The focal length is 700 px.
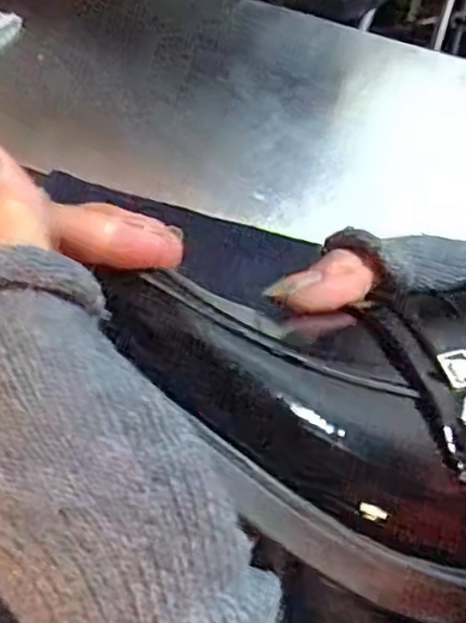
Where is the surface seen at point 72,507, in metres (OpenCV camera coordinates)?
(-0.032, 0.039, 0.146)

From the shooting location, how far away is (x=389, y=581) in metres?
0.180

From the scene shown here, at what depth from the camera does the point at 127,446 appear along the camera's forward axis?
150 mm

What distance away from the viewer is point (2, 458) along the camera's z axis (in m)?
0.147

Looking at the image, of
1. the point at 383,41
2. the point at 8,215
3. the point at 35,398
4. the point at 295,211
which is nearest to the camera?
the point at 35,398

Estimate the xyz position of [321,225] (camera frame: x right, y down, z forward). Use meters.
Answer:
(0.062, -0.060, 0.490)

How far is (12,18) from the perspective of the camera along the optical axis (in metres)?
0.518

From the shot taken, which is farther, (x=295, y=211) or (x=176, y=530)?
(x=295, y=211)

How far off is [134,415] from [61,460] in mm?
17

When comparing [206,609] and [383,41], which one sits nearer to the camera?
[206,609]

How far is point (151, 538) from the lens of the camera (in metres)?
0.150

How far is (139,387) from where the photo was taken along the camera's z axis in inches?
6.34

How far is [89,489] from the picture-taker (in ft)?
0.480

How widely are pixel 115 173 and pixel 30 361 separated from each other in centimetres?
36.3

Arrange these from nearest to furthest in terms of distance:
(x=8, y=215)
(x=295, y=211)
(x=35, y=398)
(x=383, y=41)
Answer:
(x=35, y=398) → (x=8, y=215) → (x=295, y=211) → (x=383, y=41)

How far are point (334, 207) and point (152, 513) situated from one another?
37.8 cm

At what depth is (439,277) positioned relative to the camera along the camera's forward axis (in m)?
0.246

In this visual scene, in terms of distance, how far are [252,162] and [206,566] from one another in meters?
0.376

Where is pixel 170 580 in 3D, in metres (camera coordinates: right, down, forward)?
(-0.013, 0.054, 0.151)

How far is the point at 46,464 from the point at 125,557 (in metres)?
0.025

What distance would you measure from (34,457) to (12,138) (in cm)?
39.9

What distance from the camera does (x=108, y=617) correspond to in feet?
0.487

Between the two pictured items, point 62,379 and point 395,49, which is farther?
point 395,49
